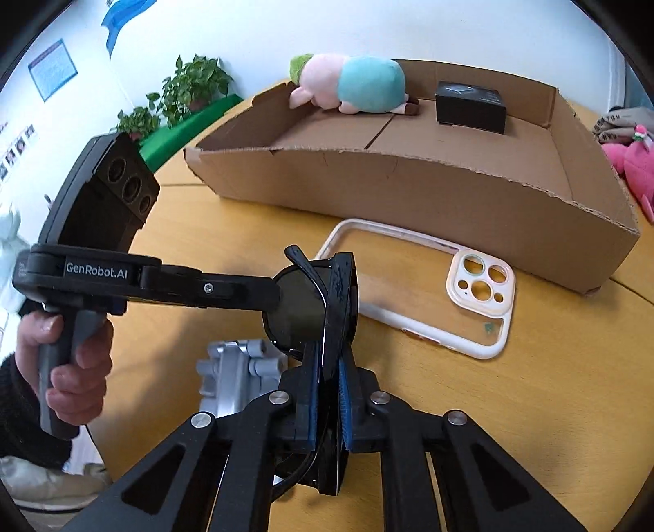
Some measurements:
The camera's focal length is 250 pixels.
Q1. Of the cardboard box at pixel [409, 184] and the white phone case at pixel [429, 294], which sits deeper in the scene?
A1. the white phone case

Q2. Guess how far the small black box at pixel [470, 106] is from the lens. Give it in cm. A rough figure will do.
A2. 23 cm

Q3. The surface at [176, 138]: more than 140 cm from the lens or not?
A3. no

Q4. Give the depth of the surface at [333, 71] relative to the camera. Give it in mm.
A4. 274 mm

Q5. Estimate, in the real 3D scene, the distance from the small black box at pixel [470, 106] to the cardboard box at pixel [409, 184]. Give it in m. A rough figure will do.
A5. 0.24 m

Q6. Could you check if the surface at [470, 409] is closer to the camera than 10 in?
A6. yes

